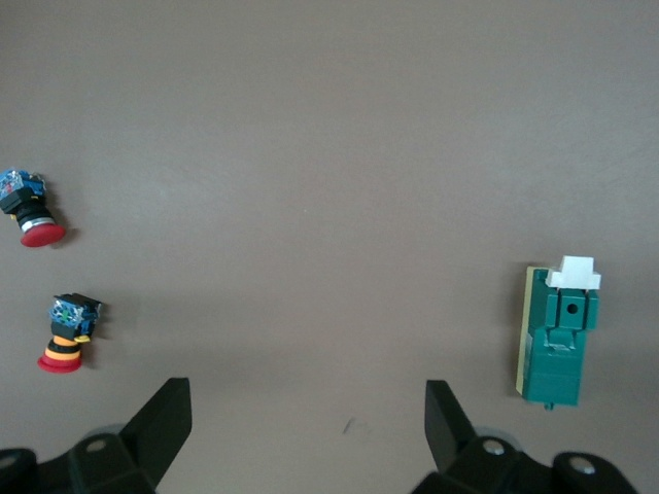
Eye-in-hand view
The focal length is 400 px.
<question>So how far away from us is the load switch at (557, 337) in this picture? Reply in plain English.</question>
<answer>Depth: 0.340 m.</answer>
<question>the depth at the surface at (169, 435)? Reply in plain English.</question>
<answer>It's about 0.131 m away.</answer>
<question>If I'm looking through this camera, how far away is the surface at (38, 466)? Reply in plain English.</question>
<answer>It's 0.102 m away.</answer>
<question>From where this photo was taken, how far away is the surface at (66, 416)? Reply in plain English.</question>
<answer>Around 0.432 m.</answer>
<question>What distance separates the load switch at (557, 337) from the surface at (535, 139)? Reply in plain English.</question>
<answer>I get 0.180 m.</answer>
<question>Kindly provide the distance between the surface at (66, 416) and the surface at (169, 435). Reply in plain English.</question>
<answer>About 0.401 m apart.</answer>
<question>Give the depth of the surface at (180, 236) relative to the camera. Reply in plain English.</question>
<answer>0.409 m from the camera.</answer>
